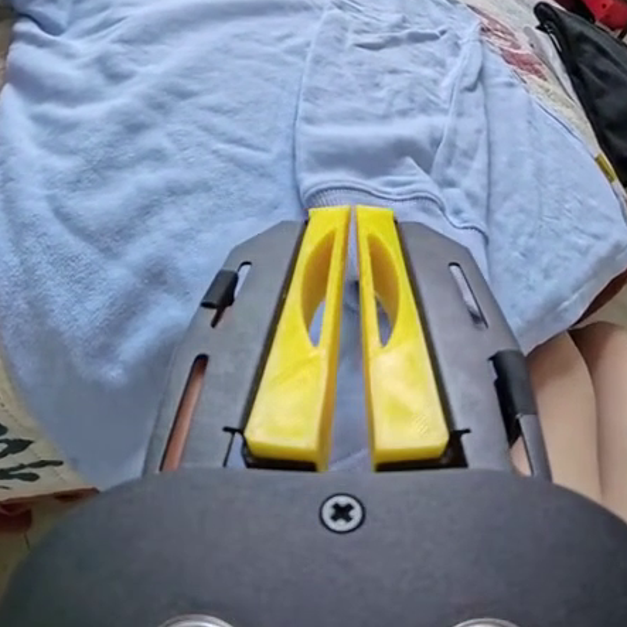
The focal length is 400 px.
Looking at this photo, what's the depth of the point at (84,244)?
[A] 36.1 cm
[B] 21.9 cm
[B]
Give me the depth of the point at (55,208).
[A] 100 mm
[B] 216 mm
[B]
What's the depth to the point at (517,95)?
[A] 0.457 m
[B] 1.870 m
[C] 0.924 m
[A]
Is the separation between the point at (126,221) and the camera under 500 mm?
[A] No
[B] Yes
[B]
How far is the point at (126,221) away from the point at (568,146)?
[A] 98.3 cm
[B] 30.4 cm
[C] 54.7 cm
[C]
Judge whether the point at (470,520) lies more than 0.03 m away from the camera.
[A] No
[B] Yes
[B]
